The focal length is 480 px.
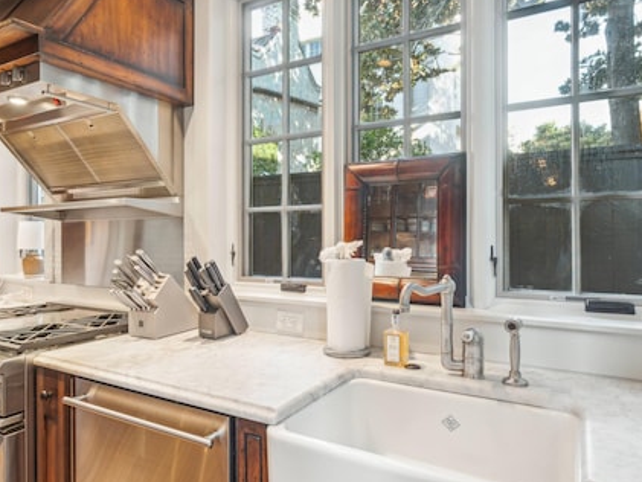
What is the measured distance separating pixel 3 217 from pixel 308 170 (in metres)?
2.25

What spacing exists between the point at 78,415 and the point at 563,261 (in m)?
1.60

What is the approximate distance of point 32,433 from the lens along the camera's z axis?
5.04 ft

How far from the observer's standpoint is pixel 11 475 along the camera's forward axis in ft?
4.90

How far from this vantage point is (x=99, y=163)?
2.18 meters

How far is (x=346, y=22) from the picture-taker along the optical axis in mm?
1954

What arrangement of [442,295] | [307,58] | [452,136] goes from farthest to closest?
1. [307,58]
2. [452,136]
3. [442,295]

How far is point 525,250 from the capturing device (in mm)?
1632

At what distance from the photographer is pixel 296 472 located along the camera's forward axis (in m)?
1.04

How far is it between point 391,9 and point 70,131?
149cm

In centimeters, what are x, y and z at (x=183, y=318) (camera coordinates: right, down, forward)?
(-57, 32, 196)

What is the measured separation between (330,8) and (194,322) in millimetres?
1415

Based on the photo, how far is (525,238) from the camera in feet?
5.35

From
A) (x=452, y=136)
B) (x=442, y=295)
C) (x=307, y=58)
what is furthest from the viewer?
(x=307, y=58)

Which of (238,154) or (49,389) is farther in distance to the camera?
(238,154)

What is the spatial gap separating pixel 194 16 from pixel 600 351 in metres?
2.07

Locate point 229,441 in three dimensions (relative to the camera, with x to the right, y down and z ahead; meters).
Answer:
(-0.23, 0.49, 1.18)

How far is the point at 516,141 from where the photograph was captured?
64.8 inches

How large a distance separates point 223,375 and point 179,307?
0.66 metres

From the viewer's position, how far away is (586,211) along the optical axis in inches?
60.4

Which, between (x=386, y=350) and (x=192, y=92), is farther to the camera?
(x=192, y=92)

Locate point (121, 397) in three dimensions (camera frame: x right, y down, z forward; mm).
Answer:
(-580, 452, 1369)

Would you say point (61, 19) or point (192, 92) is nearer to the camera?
point (61, 19)
